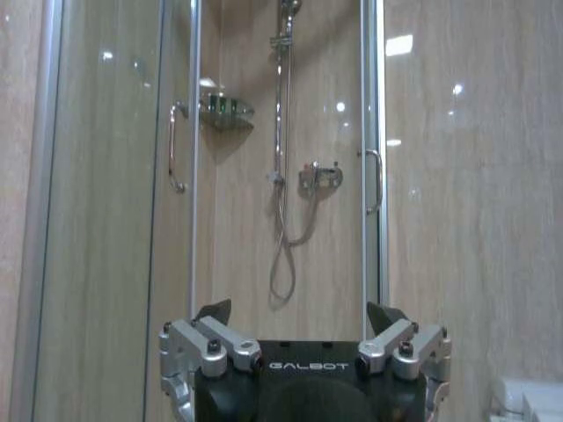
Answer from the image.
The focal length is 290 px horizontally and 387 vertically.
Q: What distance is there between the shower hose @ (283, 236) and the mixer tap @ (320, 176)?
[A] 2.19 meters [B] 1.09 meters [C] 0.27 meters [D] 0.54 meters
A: C
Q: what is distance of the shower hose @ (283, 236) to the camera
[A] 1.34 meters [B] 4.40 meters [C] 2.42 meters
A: A
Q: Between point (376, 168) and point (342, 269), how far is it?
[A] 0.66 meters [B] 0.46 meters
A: B
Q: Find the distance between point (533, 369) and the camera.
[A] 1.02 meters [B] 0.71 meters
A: A
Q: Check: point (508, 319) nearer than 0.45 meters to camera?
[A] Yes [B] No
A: B
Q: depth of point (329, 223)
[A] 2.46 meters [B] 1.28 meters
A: B
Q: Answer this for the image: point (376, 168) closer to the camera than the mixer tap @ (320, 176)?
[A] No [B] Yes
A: B
